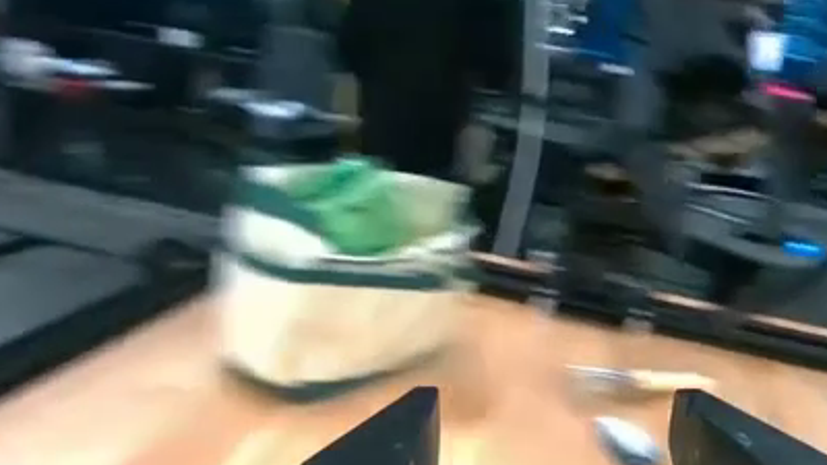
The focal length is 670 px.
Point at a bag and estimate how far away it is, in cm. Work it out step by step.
Location: (335, 317)
Edge pixels: (216, 273), (461, 296)
Size in pixels = √((461 − 216)² + (296 − 273)²) = 246 px
Actual size ≈ 18.2 cm
Distance = focal length × actual size ÷ size in pixels = 670 × 18.2 ÷ 246 = 49.6 cm
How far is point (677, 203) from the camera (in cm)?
42.7
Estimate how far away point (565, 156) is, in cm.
139.0
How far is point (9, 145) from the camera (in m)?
3.417
